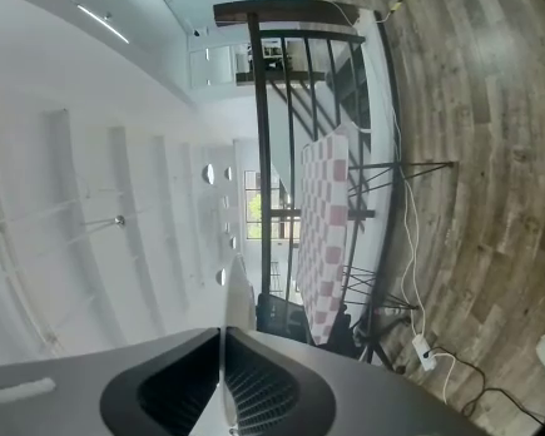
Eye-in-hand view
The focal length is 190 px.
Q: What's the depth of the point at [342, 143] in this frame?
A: about 0.792m
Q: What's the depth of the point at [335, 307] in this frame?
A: about 0.978m
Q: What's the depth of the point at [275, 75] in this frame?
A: about 2.692m
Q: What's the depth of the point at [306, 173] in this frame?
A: about 1.313m
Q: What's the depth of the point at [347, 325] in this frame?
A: about 1.283m
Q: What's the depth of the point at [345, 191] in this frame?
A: about 0.835m
